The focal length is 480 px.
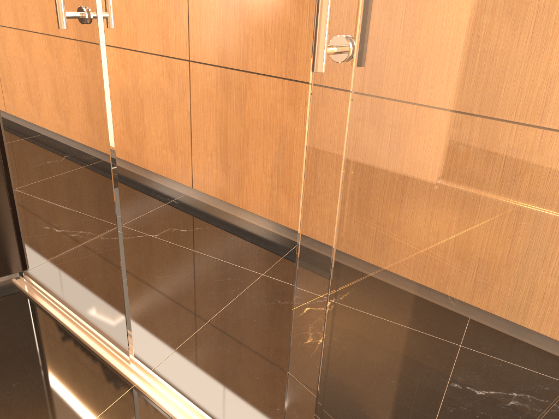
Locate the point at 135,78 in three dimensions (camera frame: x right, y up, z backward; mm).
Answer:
(-992, 902, -3326)

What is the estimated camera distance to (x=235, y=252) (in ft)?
8.88

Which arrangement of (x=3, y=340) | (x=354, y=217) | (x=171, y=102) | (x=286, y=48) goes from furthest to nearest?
1. (x=171, y=102)
2. (x=286, y=48)
3. (x=3, y=340)
4. (x=354, y=217)

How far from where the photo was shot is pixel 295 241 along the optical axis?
2859 mm

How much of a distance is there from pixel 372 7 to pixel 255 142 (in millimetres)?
2002

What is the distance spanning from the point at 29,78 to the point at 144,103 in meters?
1.66

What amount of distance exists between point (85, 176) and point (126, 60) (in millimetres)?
1961

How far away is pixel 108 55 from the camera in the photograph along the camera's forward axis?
11.3 ft

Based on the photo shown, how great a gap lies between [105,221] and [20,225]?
2.53ft

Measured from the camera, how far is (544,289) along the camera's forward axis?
2.43 feet

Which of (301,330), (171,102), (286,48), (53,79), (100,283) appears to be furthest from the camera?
(171,102)

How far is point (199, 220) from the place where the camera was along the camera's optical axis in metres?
3.05

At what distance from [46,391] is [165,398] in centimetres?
43

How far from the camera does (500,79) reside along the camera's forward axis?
2.28ft

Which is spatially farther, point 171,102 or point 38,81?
point 171,102

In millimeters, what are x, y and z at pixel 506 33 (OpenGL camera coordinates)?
(316, 246, -675)

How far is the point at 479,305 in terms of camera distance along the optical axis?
0.82m

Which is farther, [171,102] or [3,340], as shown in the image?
[171,102]

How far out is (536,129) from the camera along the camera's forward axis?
2.25ft

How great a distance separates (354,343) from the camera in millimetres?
1027

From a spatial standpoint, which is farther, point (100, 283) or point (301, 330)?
point (100, 283)

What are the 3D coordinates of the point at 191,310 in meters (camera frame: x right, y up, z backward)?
(-0.40, -0.46, -2.20)

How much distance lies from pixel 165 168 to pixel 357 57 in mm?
2733
